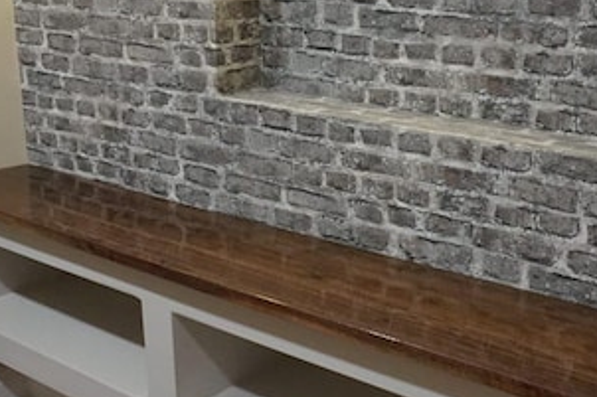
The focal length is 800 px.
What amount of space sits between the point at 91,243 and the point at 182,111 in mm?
509

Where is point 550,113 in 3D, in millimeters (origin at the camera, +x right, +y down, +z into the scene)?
(632, -213, 1962)

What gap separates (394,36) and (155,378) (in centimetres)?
114

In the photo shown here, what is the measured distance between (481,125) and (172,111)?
968 mm

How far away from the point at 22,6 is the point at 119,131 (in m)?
0.60

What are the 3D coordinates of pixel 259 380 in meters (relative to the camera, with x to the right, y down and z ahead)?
(-0.11, 0.53, 2.32)

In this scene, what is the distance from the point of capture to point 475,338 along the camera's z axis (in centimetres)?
163

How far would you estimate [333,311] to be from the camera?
1757mm

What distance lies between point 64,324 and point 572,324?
1707 mm

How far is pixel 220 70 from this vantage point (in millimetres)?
2371

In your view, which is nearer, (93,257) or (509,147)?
(509,147)

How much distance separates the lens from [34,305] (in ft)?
9.47

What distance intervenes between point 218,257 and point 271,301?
312 millimetres

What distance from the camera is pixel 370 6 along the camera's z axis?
2.24 metres

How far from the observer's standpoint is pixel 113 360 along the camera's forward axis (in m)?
2.46

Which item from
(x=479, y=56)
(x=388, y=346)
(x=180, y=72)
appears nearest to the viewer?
(x=388, y=346)

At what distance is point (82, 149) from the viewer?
2804 mm

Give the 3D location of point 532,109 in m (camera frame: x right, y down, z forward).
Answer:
(0.60, -0.23, 1.99)

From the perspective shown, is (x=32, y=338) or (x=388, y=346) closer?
(x=388, y=346)

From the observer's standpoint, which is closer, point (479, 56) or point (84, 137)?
point (479, 56)

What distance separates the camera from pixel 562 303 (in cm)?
180

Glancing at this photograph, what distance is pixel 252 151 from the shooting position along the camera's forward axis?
7.63ft

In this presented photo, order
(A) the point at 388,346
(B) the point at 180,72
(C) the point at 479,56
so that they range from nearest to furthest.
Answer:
1. (A) the point at 388,346
2. (C) the point at 479,56
3. (B) the point at 180,72
